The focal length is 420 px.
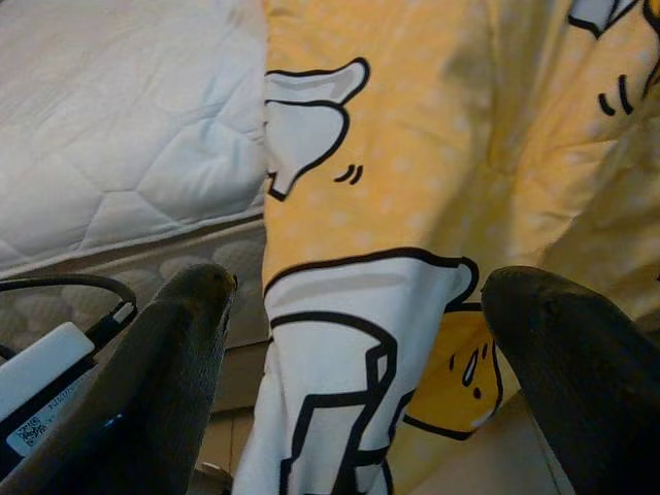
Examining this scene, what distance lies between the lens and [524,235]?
24.9cm

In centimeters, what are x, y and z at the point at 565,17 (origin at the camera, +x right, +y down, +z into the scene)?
(15.5, -15.0, 27.2)

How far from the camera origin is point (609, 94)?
26.0 centimetres

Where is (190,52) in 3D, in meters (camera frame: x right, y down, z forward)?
(-0.153, -0.212, 0.455)

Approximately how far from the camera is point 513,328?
0.296ft

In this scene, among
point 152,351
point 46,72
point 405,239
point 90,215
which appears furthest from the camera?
point 46,72

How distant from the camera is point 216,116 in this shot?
1.287 ft

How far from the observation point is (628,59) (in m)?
0.267

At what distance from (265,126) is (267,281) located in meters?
0.170

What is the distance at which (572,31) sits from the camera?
270 millimetres

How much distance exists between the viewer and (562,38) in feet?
0.888

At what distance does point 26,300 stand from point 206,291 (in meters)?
0.511

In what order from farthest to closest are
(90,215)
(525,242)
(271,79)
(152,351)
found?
(90,215), (271,79), (525,242), (152,351)

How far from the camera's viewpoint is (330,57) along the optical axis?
33.1 centimetres

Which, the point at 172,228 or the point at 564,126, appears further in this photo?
the point at 172,228

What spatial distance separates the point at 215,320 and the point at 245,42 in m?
0.407

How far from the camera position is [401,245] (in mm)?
190

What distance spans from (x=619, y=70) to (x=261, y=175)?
27.1cm

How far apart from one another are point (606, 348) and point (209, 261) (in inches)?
16.16

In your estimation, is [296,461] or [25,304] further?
[25,304]

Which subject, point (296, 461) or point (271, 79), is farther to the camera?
point (271, 79)

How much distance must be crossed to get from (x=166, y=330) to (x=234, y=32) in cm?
45.1

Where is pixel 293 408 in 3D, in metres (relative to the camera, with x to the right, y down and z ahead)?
(-0.015, 0.066, 0.168)
